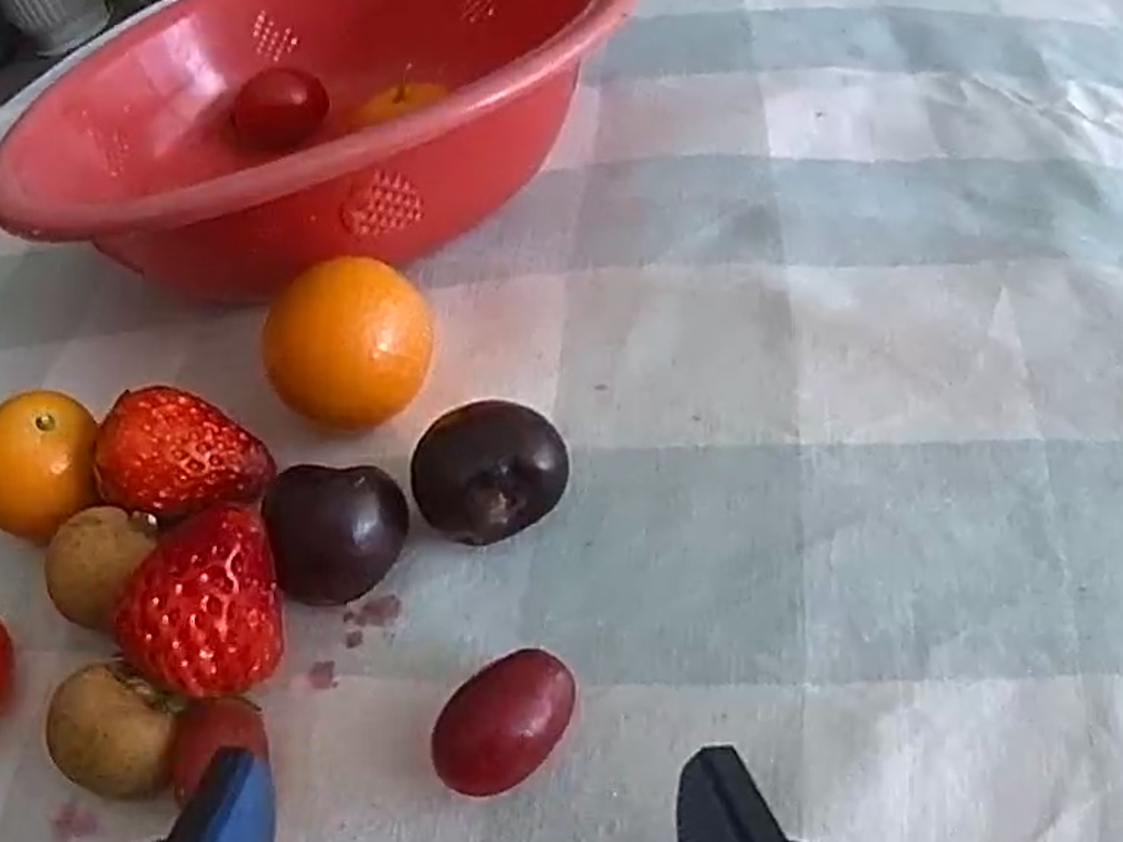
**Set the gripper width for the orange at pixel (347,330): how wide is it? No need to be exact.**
Maybe 0.04 m.

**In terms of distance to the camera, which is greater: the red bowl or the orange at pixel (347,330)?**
That's the red bowl.

